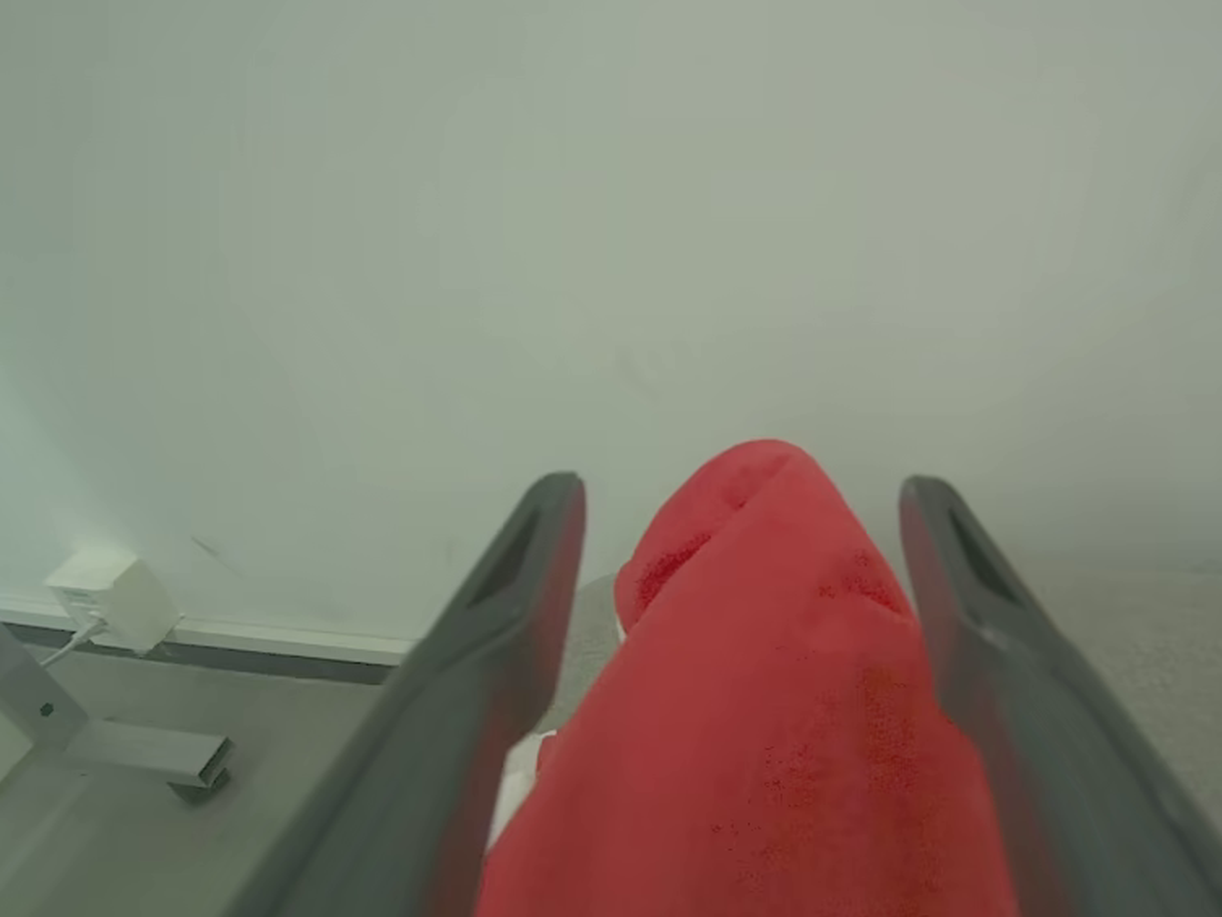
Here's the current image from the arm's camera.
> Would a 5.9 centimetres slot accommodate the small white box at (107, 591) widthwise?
no
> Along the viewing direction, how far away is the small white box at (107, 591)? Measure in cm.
72.6
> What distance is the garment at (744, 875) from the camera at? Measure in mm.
128
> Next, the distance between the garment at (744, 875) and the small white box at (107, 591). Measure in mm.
833
